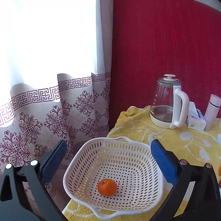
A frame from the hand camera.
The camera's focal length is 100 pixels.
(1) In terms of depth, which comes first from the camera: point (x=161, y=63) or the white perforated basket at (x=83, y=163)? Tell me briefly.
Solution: the white perforated basket at (x=83, y=163)
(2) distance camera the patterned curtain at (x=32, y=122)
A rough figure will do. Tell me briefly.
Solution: Approximately 34 centimeters.
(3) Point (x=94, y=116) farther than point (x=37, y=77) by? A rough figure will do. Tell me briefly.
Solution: About 33 centimeters further away.
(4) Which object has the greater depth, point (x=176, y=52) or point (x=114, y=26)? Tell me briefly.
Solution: Point (x=114, y=26) is the farther one.
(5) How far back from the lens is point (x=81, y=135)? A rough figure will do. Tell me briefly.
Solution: That's 63 centimeters.
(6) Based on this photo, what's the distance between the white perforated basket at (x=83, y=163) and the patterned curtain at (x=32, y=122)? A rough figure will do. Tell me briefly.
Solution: It's about 30 centimeters.
